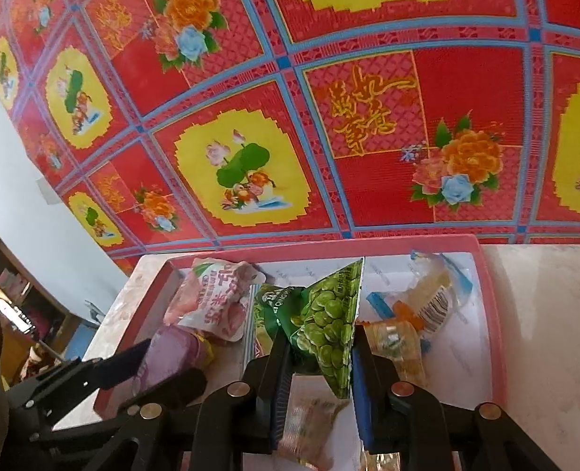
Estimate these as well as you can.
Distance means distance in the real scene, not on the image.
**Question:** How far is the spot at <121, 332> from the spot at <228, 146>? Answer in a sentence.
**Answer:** The distance from the spot at <121, 332> to the spot at <228, 146> is 23.7 centimeters.

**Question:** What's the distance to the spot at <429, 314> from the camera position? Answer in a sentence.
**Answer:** The camera's distance to the spot at <429, 314> comes out to 15.0 centimeters.

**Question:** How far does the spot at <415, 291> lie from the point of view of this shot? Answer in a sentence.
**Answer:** The camera is separated from the spot at <415, 291> by 15.8 centimeters.

